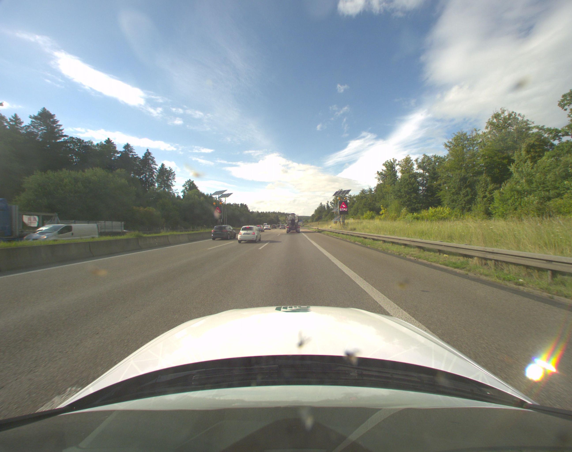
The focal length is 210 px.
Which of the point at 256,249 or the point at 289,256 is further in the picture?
the point at 256,249

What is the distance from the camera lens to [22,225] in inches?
700

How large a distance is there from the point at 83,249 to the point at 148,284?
27.7ft

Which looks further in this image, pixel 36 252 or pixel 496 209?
pixel 496 209

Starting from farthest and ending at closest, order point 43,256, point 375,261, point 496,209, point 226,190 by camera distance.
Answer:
point 496,209 > point 226,190 > point 43,256 > point 375,261

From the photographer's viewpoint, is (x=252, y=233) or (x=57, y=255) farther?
(x=252, y=233)

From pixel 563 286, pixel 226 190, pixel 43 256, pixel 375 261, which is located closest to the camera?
pixel 563 286

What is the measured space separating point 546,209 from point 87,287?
84.6 feet

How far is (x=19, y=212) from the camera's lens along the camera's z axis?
17629 mm

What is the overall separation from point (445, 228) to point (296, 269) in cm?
1198

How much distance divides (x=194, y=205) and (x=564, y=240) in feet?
250

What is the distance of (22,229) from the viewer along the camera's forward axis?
17739 millimetres

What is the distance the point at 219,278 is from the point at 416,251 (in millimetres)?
8901

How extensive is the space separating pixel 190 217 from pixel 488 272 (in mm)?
78220

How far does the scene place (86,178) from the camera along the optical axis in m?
34.9

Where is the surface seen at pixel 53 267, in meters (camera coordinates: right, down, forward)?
(-9.28, 1.65, 8.41)

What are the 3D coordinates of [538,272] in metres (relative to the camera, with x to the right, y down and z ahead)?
(5.90, 1.13, 5.09)

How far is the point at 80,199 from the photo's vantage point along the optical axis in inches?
1253

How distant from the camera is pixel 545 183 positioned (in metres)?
34.8

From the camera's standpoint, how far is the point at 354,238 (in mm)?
19315

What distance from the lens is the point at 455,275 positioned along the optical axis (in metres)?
6.06

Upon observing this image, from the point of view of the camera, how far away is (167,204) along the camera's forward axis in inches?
2432

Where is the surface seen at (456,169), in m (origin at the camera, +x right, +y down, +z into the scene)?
(44.21, -14.51, 56.70)
